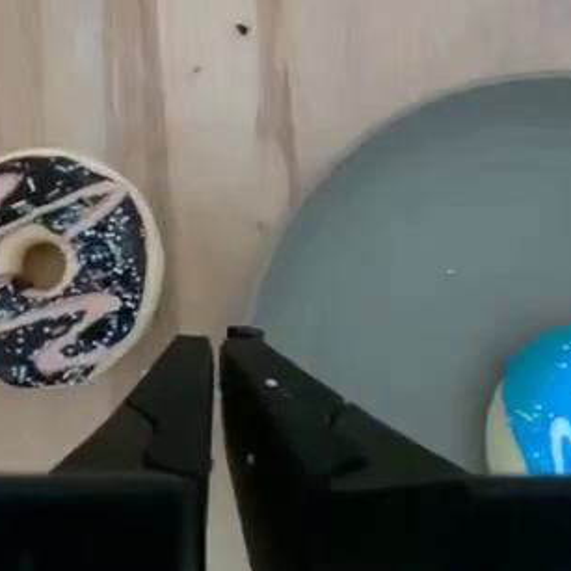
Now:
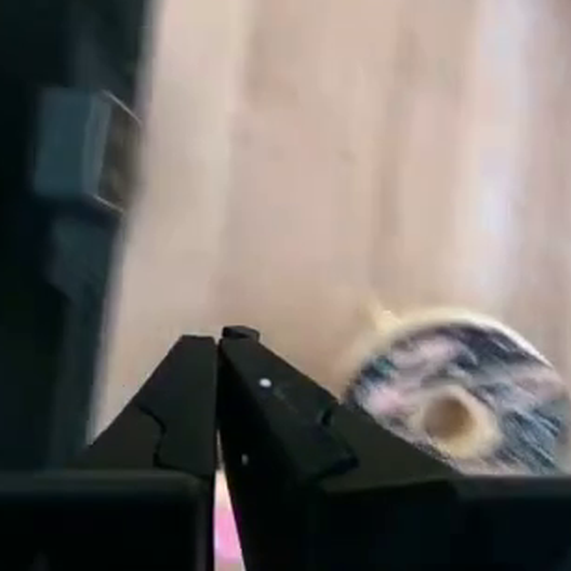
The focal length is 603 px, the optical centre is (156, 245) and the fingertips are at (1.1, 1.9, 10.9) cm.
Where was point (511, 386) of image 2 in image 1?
[72, 206]
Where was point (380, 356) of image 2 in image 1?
out of view
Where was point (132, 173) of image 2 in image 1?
out of view
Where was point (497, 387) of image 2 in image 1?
[60, 211]
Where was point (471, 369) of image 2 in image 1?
[32, 198]
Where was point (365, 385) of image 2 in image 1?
out of view
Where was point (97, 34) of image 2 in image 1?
out of view
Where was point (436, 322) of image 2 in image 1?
[3, 162]
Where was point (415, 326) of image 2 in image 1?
out of view
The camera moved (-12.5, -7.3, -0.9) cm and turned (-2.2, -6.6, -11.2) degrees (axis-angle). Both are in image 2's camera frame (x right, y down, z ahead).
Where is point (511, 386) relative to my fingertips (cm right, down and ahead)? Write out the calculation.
Match in image 1: (72, 206)
Lens distortion: small
Without the rotation = (72, 206) rotated by (2.2, 6.6, 11.2) degrees = (153, 174)
Shift in x = 153 - 511 = -358 px
Pixels from centre = 153 - 156 = -3 px
Depth = (focal length * move right - pixels from centre * move ahead) / shift = (603 * (-12.5) - (-3) * (-0.9)) / (-358) = (-7537.5 - 2.7) / (-358) = -7540.2 / (-358) = 21.1 cm
Right of the camera ≈ 12.6 cm
Down from the camera ≈ 5.0 cm
Offset = (right, down, depth) - fingertips = (12.6, 5.0, 21.1) - (1.1, 1.9, 10.9) = (11.5, 3.1, 10.2) cm
Between the fingers? no
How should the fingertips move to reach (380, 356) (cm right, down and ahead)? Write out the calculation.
Match in image 1: out of view, so can't triangulate
Estimated depth ≈ 21.9 cm
Right of the camera = (x - centre x) * depth / focal length = (380 - 156) * 21.9 / 603 = 8.1 cm
Down from the camera = (y - centre y) * depth / focal length = (356 - 245) * 21.9 / 603 = 4.0 cm
Offset = (right, down, depth) - fingertips = (8.1, 4.0, 21.9) - (1.1, 1.9, 10.9) = (7.0, 2.1, 11.0) cm
Between the fingers? no
